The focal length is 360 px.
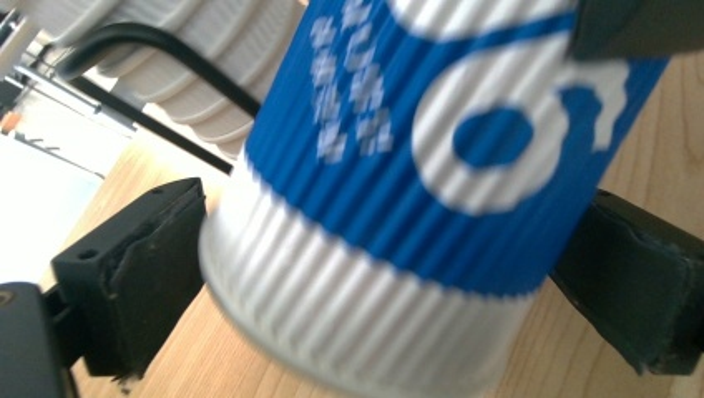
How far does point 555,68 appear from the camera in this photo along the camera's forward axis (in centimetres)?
5.1

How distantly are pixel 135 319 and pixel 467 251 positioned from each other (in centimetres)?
6.2

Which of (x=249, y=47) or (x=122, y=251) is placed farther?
(x=249, y=47)

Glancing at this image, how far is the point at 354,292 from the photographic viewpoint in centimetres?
6.4

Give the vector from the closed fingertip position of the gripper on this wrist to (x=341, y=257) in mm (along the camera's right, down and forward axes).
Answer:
(-12, 4, -49)

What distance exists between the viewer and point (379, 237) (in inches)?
2.42

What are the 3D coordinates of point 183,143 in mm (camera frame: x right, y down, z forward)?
(-83, -27, 177)

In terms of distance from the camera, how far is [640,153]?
0.424 ft

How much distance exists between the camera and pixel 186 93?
0.427ft

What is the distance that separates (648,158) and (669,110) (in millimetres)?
21

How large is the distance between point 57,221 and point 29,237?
10.4 cm

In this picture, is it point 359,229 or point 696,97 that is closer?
point 359,229

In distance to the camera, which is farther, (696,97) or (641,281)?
(696,97)

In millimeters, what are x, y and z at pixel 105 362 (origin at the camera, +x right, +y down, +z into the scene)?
(-45, 31, 66)

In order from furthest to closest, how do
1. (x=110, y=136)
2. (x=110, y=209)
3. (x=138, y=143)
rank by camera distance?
(x=110, y=136) > (x=138, y=143) > (x=110, y=209)

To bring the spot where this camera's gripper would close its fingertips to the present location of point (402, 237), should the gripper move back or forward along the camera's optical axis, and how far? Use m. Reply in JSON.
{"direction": "back", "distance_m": 0.052}

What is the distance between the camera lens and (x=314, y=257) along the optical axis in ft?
0.213

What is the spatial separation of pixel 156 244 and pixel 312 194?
3.5 centimetres

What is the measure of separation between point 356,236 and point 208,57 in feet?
0.297

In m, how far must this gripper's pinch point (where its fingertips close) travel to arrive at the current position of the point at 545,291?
0.066

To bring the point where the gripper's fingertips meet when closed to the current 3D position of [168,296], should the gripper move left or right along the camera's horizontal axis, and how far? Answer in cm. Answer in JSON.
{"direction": "left", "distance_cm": 4.9}

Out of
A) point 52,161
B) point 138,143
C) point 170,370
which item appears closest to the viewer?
point 170,370

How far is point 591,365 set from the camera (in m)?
0.111

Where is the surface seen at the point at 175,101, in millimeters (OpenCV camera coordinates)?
(-66, -36, 135)

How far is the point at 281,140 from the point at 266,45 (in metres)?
0.079

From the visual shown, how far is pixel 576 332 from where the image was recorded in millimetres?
116

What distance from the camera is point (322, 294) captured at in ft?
0.214
